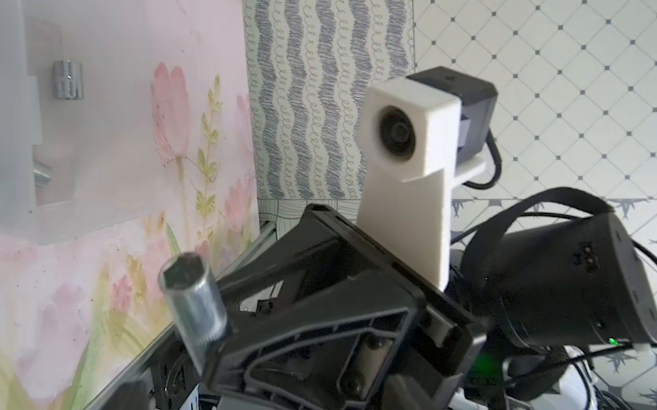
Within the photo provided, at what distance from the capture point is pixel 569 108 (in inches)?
26.27

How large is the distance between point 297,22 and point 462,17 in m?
0.26

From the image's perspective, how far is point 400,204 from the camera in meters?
0.20

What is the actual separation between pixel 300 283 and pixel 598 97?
0.64 meters

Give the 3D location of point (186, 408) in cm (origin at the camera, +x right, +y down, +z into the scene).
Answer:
(-16.3, 21.2, 47.4)

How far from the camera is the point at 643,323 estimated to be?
0.21 m

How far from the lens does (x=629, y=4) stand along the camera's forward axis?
0.62 m

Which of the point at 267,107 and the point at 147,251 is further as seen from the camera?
the point at 267,107

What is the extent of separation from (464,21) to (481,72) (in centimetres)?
7.8

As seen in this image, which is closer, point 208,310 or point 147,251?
point 208,310

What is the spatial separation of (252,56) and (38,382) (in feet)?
1.95

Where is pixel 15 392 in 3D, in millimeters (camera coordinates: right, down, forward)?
(-207, 116, 261)

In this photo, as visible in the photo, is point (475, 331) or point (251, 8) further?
point (251, 8)

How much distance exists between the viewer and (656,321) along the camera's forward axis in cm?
22.8

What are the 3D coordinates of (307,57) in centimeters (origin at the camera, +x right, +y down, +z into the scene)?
(-4.0, -24.2, 71.9)

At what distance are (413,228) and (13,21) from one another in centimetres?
21.2

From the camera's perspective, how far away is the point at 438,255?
193 millimetres

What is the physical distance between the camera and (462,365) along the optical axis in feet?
0.60

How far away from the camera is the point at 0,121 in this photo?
190mm

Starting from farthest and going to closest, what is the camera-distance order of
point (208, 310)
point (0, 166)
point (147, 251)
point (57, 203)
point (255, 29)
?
point (255, 29) → point (147, 251) → point (57, 203) → point (0, 166) → point (208, 310)

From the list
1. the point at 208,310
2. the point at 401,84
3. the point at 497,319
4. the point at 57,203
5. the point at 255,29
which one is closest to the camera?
the point at 208,310

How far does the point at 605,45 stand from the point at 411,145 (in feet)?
2.02

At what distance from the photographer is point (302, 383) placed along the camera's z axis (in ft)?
0.59
